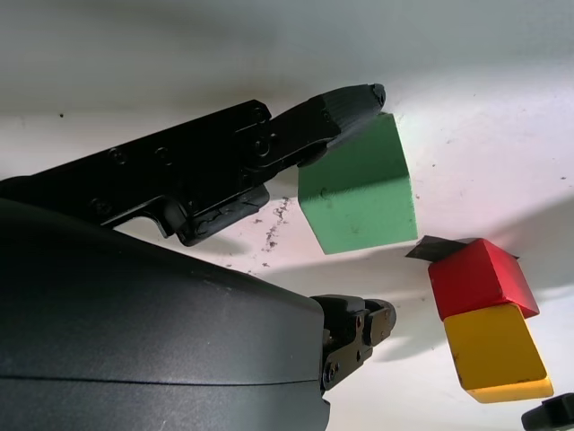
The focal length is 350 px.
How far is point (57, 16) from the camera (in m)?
0.145
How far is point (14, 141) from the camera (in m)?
0.193
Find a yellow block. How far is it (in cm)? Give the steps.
Location: (499, 365)
Opposite edges: (484, 308), (510, 400)
Size in pixels = sqrt((510 - 484)^2 + (400 - 308)^2) = 96 px
True size: about 5.7 cm
Depth = focal length * true size / size in pixels = 350 * 5.7 / 96 = 20.8 cm
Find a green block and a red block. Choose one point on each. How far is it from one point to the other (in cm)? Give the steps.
Green block: at (355, 193), depth: about 14.9 cm
Red block: at (479, 277), depth: about 23.7 cm
Difference across the image: about 11.2 cm
Depth difference = 23.7 - 14.9 = 8.8 cm
Straight-line distance = sqrt(difference across the image^2 + depth difference^2) = sqrt(11.2^2 + 8.8^2) = 14.2 cm
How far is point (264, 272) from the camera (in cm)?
29.4
